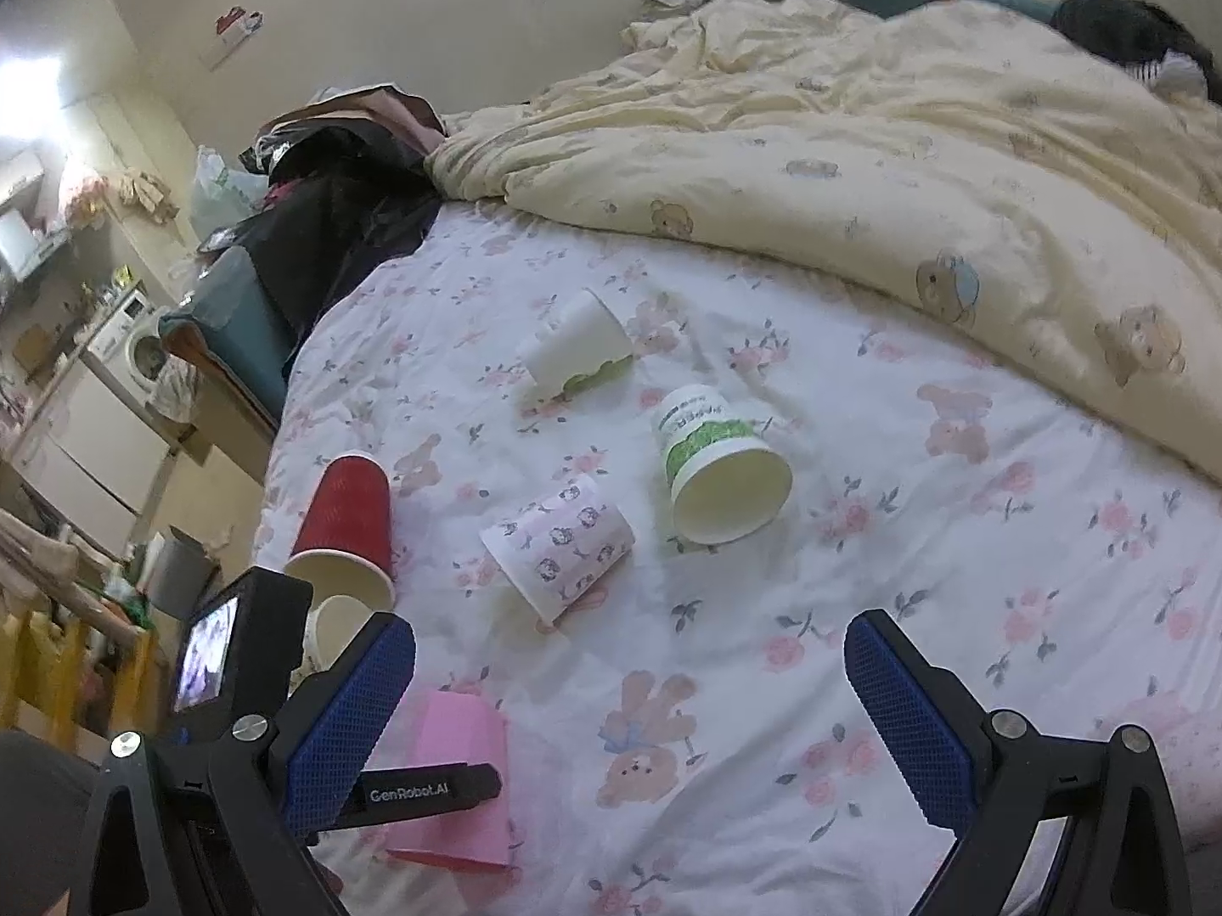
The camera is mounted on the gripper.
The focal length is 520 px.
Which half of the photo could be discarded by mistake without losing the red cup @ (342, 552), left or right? right
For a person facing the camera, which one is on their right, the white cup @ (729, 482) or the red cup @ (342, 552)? the red cup
